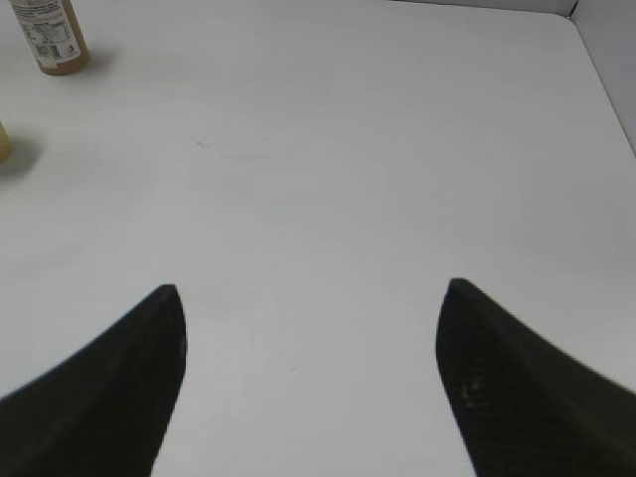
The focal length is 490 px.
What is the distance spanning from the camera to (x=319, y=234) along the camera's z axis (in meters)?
0.39

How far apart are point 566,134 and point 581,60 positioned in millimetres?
129

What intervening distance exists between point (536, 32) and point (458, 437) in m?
0.47

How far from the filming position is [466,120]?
0.47m

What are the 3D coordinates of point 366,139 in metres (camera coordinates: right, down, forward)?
(0.043, -0.075, 0.452)

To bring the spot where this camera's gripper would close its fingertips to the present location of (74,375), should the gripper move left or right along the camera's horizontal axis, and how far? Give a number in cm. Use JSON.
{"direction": "left", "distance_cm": 3.8}

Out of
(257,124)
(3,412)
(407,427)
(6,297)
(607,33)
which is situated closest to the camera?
(3,412)

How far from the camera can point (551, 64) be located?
529 millimetres

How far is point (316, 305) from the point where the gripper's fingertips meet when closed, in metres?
0.23

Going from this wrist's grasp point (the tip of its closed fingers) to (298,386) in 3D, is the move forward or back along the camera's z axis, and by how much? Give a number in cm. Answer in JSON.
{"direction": "forward", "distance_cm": 19.4}

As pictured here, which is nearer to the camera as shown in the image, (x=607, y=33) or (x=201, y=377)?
(x=201, y=377)

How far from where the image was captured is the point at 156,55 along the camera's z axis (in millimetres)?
516

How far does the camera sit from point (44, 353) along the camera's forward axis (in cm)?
32.1

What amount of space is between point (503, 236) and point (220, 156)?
0.816ft

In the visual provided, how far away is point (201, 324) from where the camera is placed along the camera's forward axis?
338 millimetres

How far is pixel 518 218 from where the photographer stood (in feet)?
1.32

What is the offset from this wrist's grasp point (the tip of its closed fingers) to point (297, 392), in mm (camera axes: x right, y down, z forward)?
(-13, 84, 191)

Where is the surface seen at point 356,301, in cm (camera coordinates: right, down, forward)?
(2.6, 5.9, 35.2)

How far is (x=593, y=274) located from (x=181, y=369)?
351 mm

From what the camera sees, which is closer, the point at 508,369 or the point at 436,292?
the point at 508,369

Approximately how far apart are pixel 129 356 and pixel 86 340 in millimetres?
277

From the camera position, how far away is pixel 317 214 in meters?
0.40

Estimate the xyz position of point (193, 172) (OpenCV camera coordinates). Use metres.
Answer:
(-0.109, -0.041, 0.420)

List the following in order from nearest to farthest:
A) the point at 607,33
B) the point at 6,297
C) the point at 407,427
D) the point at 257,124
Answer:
the point at 407,427
the point at 6,297
the point at 257,124
the point at 607,33

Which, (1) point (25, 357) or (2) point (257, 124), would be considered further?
(2) point (257, 124)

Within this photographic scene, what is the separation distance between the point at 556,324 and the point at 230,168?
283 millimetres

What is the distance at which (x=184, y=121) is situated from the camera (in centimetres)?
45.7
